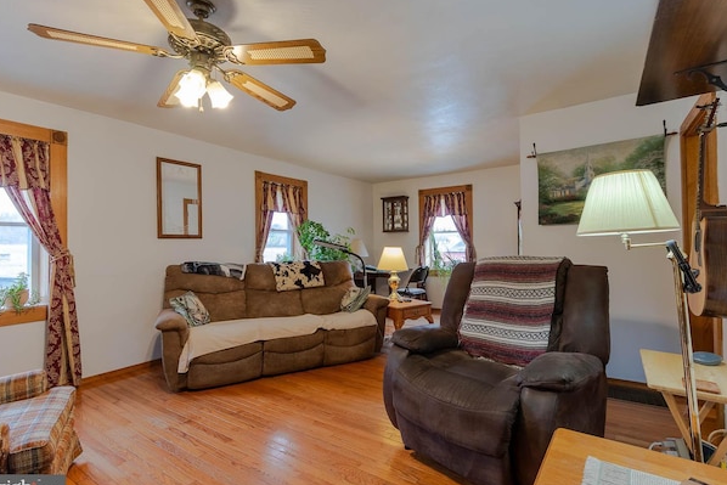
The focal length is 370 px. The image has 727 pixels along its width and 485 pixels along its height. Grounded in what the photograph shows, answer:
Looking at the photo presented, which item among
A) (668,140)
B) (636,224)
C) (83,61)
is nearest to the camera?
(636,224)

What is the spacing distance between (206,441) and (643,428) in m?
2.70

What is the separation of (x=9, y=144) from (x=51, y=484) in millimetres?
2669

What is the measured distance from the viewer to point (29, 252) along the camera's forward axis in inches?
123

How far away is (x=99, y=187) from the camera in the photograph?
3.40 metres

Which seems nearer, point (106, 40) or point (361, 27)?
point (106, 40)

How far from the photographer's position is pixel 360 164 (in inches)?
214

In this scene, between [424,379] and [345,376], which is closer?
[424,379]

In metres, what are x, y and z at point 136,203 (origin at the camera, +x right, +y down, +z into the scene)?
(-2.22, -0.38, 3.66)

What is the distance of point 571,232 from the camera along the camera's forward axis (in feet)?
10.6

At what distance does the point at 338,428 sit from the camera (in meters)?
2.35

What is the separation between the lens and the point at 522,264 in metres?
2.29

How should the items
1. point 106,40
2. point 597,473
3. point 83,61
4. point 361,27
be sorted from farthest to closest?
point 83,61, point 361,27, point 106,40, point 597,473

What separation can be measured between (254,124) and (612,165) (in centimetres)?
323

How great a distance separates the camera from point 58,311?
3070 mm

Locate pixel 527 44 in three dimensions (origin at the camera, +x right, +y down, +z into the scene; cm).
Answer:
(98, -119, 218)

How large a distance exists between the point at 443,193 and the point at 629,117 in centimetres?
348

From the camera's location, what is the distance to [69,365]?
308 centimetres

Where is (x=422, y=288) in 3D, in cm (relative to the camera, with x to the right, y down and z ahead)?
(99, 77, 614)

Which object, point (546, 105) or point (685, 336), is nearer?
point (685, 336)

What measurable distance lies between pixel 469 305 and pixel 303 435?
1320mm

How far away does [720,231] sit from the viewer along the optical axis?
4.97ft

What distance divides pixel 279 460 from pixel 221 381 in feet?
4.31
